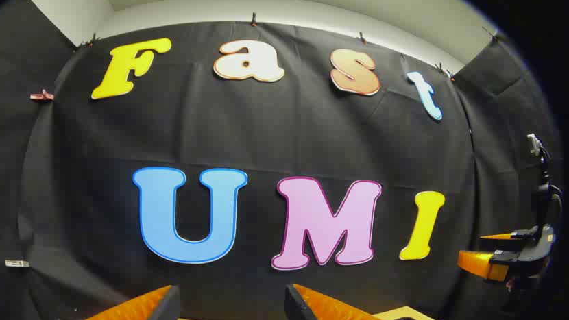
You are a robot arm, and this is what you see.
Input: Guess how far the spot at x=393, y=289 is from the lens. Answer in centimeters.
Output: 66.9
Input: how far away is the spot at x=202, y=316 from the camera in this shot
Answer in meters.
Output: 0.544
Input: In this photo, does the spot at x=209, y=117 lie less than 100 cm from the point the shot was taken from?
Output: yes
